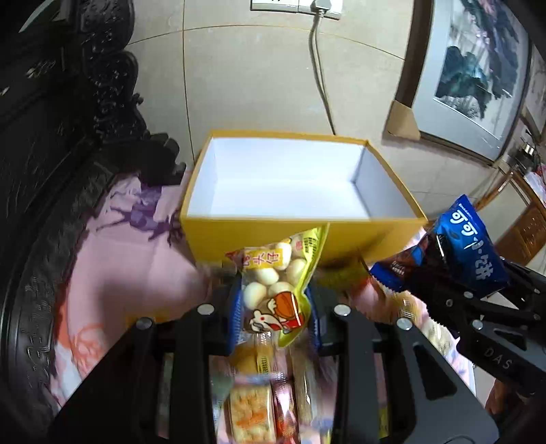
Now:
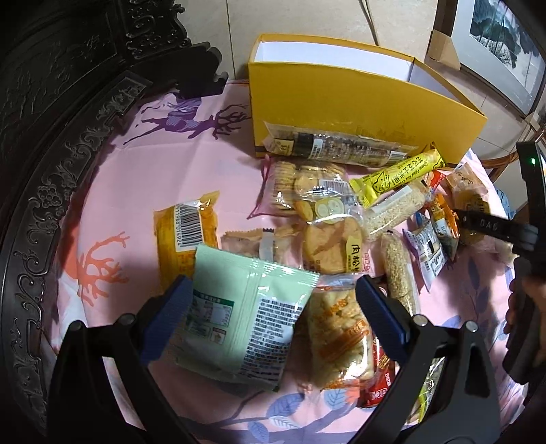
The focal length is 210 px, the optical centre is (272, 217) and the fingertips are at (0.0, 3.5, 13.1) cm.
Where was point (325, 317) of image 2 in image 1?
[239, 404]
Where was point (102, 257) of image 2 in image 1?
[89, 339]
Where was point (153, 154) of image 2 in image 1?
[119, 253]
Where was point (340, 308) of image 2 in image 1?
[251, 400]
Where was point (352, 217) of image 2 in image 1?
[263, 343]
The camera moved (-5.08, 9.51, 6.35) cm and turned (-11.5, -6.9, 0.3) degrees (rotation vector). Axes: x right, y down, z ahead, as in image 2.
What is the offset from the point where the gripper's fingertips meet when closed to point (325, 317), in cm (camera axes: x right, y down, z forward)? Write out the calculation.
Same point in image 1: (239, 404)
Lens distortion: too large to triangulate
Estimated depth ~ 13.6 cm
Right of the camera ~ 3.8 cm
Down from the camera ~ 7.2 cm
From the fingertips = (right, down, depth) - fingertips = (3.8, 7.2, 13.6) - (0.0, 3.5, 13.1) = (3.8, 3.7, 0.5) cm
Would the fingertips close on that exact spot? no
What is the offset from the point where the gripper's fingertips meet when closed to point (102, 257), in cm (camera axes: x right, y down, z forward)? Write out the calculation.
Same point in image 1: (89, 339)
Lens distortion: too large to triangulate
Estimated depth ~ 18.0 cm
Right of the camera ~ -19.6 cm
Down from the camera ~ 4.6 cm
From the fingertips = (right, down, depth) - fingertips = (-19.6, 4.6, 18.0) - (0.0, 3.5, 13.1) = (-19.6, 1.1, 4.9) cm
Would the fingertips close on that exact spot? no
